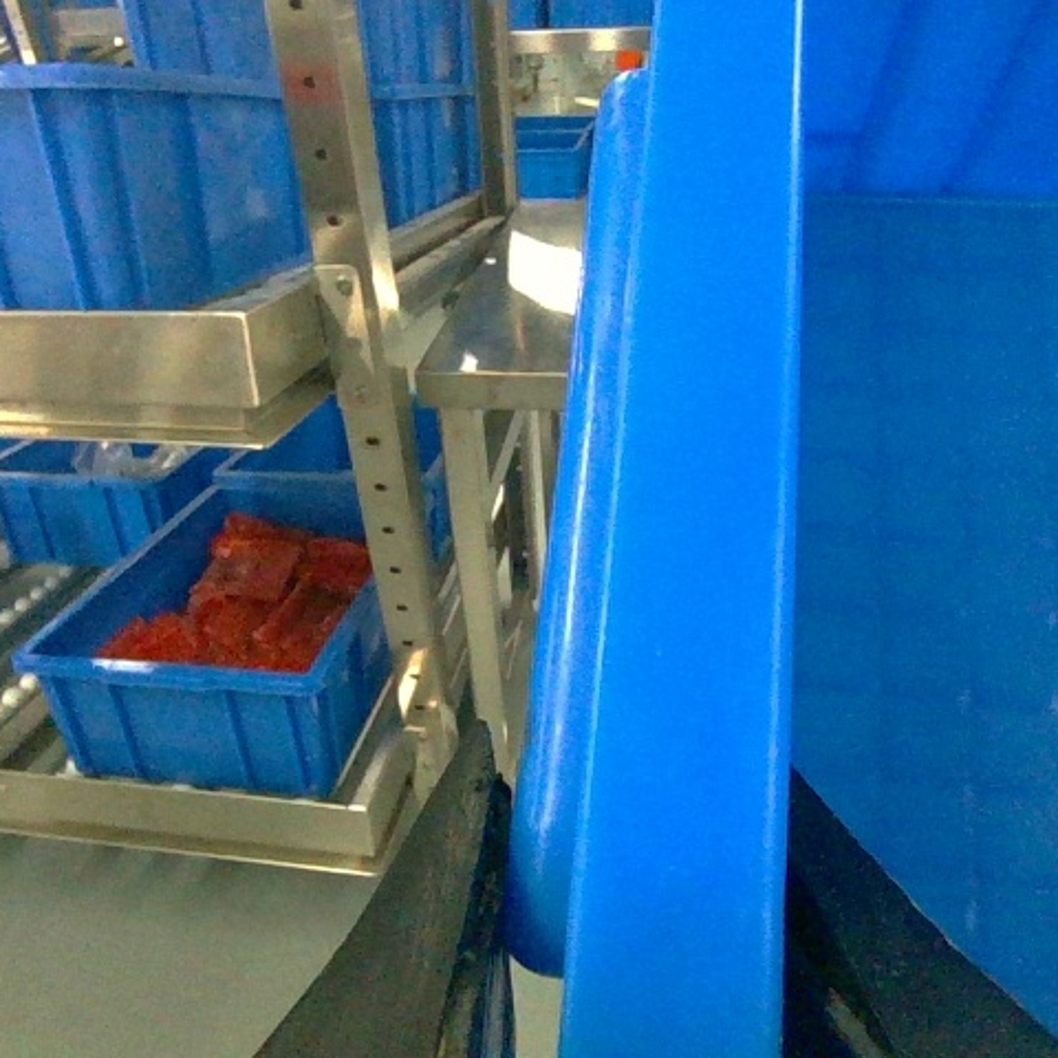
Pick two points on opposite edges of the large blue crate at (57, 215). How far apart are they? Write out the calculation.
Real span: about 16.8 cm
Edge pixels: (57, 67), (57, 307)
Span in pixels = 307 - 67 = 240 px
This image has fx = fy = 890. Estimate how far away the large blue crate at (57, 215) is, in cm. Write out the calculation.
Depth = focal length * real span / span in pixels = 890 * 16.8 / 240 = 62.3 cm
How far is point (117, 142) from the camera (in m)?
0.635
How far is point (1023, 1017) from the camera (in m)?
0.062
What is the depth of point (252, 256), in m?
0.790
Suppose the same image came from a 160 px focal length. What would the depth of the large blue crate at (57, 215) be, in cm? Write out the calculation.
Depth = focal length * real span / span in pixels = 160 * 16.8 / 240 = 11.2 cm
